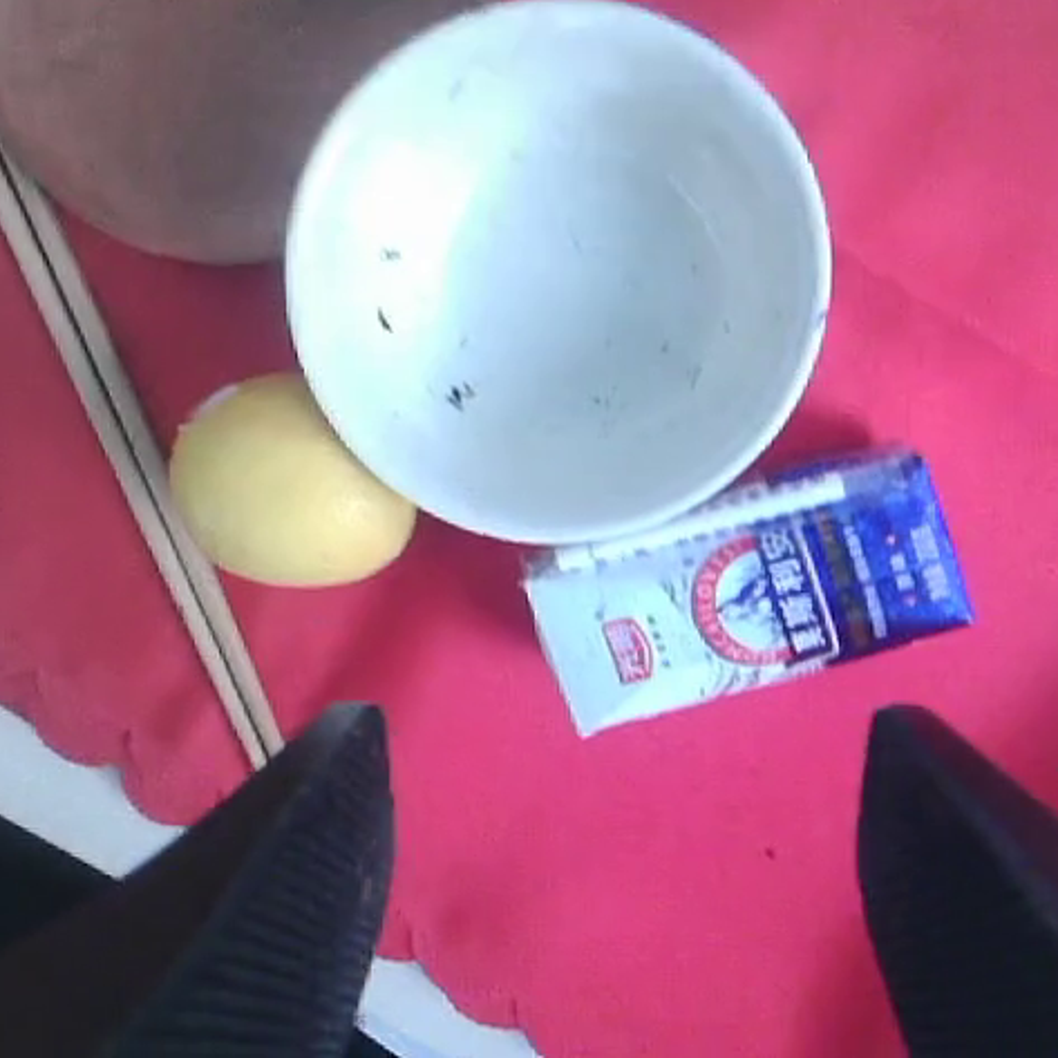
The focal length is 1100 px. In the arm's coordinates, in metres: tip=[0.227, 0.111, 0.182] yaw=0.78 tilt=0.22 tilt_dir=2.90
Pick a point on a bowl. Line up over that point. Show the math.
Bowl: pixel (558, 265)
Spot straight below the gripper: (687, 519)
Offset right in the picture: about -0.040 m
Offset up in the picture: about 0.059 m
Picture right, in the arm's axes = (cos(yaw), sin(yaw)) = (cos(0.78), sin(0.78)) = (0.711, 0.703)
Picture up, in the arm's axes = (-sin(yaw), cos(yaw)) = (-0.703, 0.711)
Move = offset right * picture right + offset up * picture up = -0.040 * (0.711, 0.703) + 0.059 * (-0.703, 0.711) = (-0.070, 0.014) m
Target = tip + move = (0.227, 0.111) + (-0.070, 0.014) = (0.157, 0.125) m
Distance to move = sqrt((-0.070)^2 + 0.014^2) = 0.071 m
Lined up before the move (within 0.02 m)? 0.071 >= 0.02, so no
